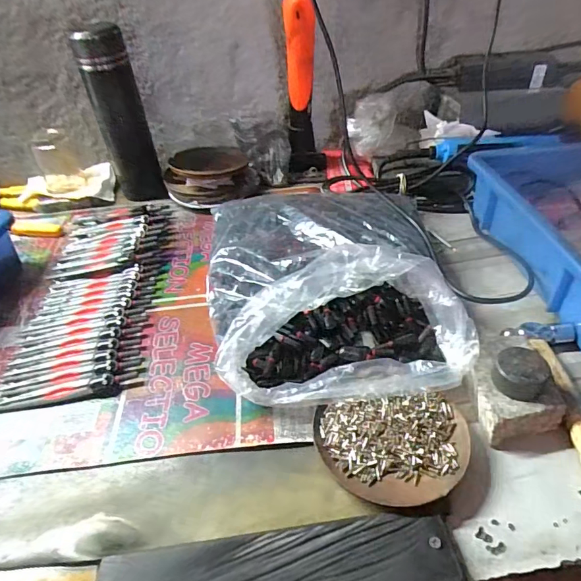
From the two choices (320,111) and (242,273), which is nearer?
(242,273)

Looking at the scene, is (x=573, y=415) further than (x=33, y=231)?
No

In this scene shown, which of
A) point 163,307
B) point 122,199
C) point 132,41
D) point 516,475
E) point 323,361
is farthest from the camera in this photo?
point 122,199

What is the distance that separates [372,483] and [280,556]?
0.079 metres

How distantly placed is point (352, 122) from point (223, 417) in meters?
0.461

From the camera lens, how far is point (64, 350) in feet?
1.427

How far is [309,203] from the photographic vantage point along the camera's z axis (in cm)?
52.6

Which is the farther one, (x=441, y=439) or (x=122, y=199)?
(x=122, y=199)

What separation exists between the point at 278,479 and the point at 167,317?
0.723ft

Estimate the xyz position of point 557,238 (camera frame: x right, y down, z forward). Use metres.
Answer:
(0.242, -0.047, 0.404)

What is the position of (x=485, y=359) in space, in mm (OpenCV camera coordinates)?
(163, 58, 373)

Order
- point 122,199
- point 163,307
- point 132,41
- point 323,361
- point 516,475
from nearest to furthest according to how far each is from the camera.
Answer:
1. point 516,475
2. point 323,361
3. point 163,307
4. point 132,41
5. point 122,199

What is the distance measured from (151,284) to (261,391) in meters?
0.219

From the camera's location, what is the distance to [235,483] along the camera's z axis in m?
0.333

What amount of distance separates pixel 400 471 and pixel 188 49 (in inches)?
23.58

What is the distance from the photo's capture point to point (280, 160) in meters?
0.666

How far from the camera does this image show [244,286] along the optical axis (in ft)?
1.532

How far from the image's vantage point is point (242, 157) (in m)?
0.732

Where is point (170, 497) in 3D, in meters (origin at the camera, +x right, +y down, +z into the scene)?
(-0.089, 0.153, 0.330)

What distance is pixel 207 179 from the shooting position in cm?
64.9

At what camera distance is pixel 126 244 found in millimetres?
537

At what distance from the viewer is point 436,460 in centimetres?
32.4

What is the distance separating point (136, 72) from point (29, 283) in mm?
320
